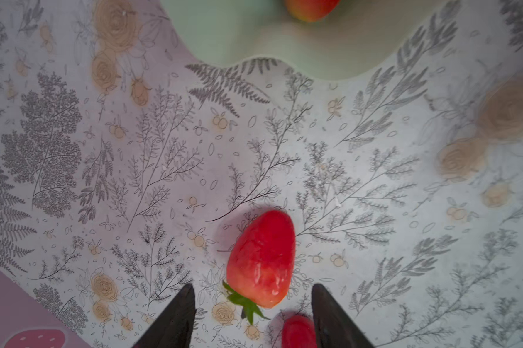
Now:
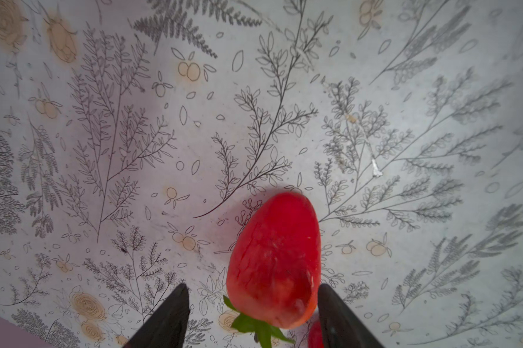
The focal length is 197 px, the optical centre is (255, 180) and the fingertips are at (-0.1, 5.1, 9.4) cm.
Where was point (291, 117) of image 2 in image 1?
[283, 160]
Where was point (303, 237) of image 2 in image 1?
[284, 242]
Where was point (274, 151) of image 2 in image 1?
[270, 181]
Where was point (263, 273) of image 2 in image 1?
[253, 261]
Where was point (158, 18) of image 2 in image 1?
[205, 89]
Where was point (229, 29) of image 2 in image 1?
[249, 102]
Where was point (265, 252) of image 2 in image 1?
[256, 248]
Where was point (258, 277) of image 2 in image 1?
[249, 265]
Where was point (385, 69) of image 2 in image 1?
[343, 140]
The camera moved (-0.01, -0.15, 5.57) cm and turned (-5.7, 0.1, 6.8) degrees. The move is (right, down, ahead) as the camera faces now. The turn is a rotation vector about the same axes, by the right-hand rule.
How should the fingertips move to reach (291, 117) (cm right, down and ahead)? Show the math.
Same point in image 1: (283, 160)
Lens distortion: small, but non-square pixels can throw off triangulation
Depth by eye ≈ 11.6 cm
Right of the camera ≈ 2.1 cm
Down from the camera ≈ -3.4 cm
From the fingertips = (right, down, depth) - fingertips = (2.1, -3.4, 11.6) - (-0.1, 5.1, 9.4) = (2.2, -8.5, 2.2) cm
Between the fingers? no
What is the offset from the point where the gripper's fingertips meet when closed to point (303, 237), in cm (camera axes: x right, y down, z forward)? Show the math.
Same point in image 1: (284, 242)
Lens distortion: small
With the camera's turn undone = (284, 242) rotated by (5.7, -0.1, -6.8) degrees = (289, 217)
Parallax in y = 217 - 237 = -20 px
Pixels from centre = 217 - 180 = 37 px
Depth = (focal length × move down - pixels from centre × move ahead) / parallax = (197 × (-0.15) - 37 × 5.57) / (-20) = (-29.55 - 206.09) / (-20) = -235.64 / (-20) = 11.8 cm
Right of the camera ≈ 2.9 cm
Down from the camera ≈ 3.2 cm
From the fingertips = (right, down, depth) - fingertips = (2.9, 3.2, 11.8) - (-0.1, 5.1, 9.4) = (3.0, -1.9, 2.4) cm
Between the fingers? no
